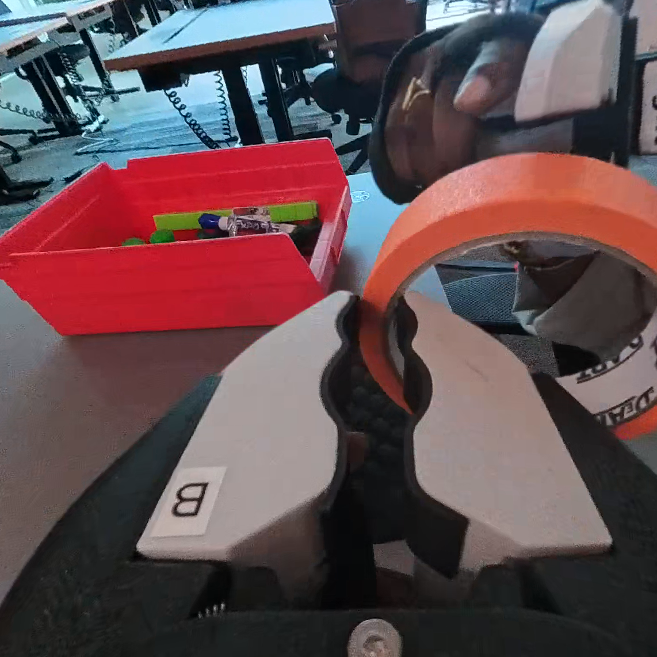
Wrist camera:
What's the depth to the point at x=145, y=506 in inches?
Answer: 2.8
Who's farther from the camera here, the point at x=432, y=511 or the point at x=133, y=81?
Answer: point at x=133, y=81
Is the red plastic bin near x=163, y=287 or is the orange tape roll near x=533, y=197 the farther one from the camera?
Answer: red plastic bin
